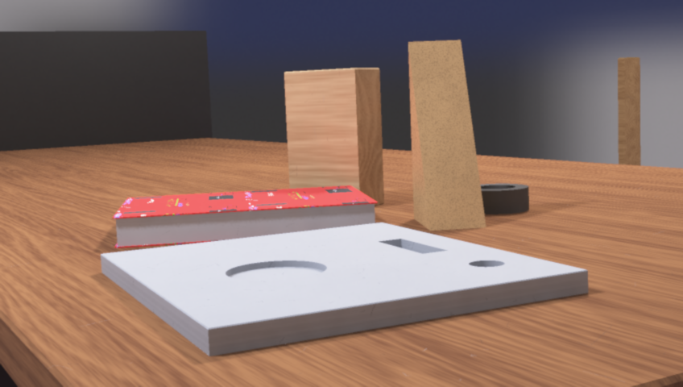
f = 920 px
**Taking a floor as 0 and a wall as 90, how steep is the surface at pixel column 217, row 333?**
Around 90°

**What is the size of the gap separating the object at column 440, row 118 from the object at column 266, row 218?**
Around 37 millimeters

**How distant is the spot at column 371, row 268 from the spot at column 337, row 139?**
Around 336 millimeters

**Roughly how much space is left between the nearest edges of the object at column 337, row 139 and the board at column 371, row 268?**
Around 159 millimeters

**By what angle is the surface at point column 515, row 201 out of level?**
Around 90°

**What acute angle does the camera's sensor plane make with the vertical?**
Around 6°

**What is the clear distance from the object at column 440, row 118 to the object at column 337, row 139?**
Around 79 millimeters

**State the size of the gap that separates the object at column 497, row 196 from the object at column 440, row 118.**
Around 14 millimeters

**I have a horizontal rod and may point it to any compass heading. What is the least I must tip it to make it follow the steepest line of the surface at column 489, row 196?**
Around 90°

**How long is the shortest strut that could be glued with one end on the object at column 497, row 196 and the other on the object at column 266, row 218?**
Around 87 millimeters

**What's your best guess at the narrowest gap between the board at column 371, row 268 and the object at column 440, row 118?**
Around 45 millimeters

